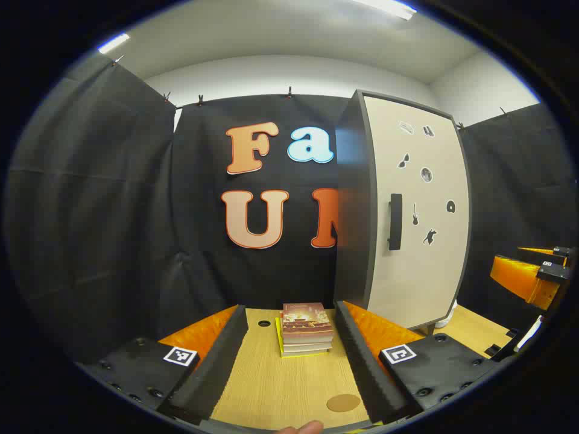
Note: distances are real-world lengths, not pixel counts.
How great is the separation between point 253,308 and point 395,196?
93.7 cm

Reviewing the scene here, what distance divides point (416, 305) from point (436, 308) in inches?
4.27

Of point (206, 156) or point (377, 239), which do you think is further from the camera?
point (206, 156)

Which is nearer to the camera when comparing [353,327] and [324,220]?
[353,327]

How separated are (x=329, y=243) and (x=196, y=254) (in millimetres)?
692

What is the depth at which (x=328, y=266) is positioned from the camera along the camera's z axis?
0.939m

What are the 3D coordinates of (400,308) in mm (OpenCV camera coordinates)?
(328, 304, 438)

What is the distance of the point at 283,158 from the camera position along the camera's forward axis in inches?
38.04

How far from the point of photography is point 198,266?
911 mm

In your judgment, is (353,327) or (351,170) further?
(351,170)

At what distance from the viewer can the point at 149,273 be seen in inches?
26.26

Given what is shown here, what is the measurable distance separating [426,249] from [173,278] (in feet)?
3.455

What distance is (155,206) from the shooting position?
2.509 feet

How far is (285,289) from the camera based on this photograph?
94.9cm

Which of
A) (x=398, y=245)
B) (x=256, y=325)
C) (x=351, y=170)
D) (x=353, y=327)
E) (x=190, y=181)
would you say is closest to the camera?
(x=353, y=327)

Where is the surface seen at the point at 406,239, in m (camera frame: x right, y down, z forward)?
(0.303, 0.064, 0.432)

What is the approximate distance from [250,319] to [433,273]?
2.681 feet

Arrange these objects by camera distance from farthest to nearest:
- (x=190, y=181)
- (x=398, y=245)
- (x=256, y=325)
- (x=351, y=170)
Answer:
(x=190, y=181) > (x=256, y=325) > (x=351, y=170) > (x=398, y=245)

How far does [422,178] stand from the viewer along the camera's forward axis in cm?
42.4

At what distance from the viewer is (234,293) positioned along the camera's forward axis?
0.950 metres

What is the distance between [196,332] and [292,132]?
3.547 ft

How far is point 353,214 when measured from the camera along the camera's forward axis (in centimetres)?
59.7

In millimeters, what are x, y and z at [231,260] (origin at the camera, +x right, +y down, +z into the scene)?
(-300, 258, 948)
